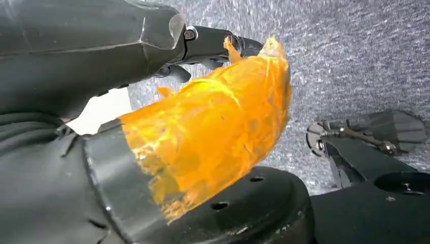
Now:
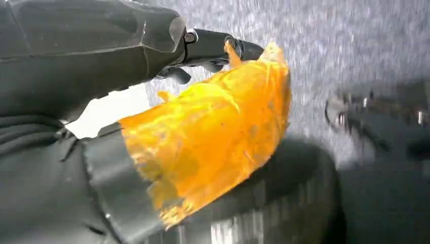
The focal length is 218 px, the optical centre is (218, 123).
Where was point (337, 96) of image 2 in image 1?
[317, 123]
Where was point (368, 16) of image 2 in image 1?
[343, 53]
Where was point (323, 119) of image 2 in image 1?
[305, 144]
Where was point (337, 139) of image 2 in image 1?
[318, 163]
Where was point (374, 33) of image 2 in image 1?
[349, 68]
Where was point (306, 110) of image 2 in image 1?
[289, 135]
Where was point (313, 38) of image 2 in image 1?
[295, 70]
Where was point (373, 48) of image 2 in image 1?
[348, 82]
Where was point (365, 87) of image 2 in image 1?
[341, 116]
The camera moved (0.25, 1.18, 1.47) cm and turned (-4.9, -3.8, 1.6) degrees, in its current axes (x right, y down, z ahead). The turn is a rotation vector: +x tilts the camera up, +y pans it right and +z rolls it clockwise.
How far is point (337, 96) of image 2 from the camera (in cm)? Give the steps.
In image 1: (317, 123)
Lens distortion: small
Without the rotation = (317, 123) rotated by (4.9, 3.8, -1.6) degrees = (335, 101)
Parallax in y = 101 − 96 = 5 px, too small to triangulate
Depth ≈ 53.1 cm
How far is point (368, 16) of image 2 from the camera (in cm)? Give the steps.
In image 1: (343, 53)
Lens distortion: small
Without the rotation = (343, 53) rotated by (4.9, 3.8, -1.6) degrees = (365, 24)
Parallax in y = 24 − 16 = 8 px, too small to triangulate
Depth ≈ 44.6 cm
